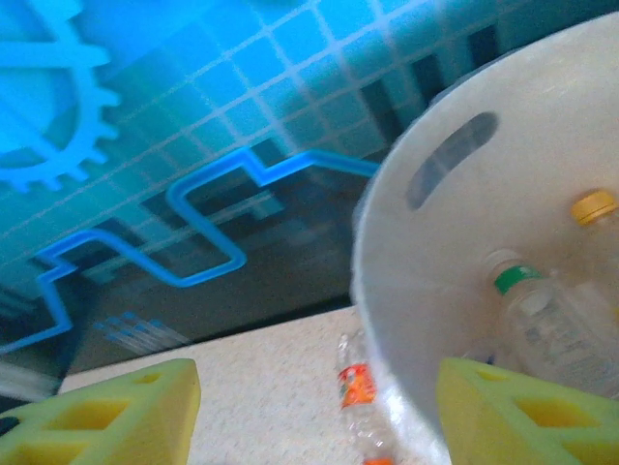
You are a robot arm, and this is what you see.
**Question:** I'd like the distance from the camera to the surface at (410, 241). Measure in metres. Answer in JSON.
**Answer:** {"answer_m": 0.257}

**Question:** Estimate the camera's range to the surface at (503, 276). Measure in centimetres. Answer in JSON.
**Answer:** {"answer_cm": 31.4}

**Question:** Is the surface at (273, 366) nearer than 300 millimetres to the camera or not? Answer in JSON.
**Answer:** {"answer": false}

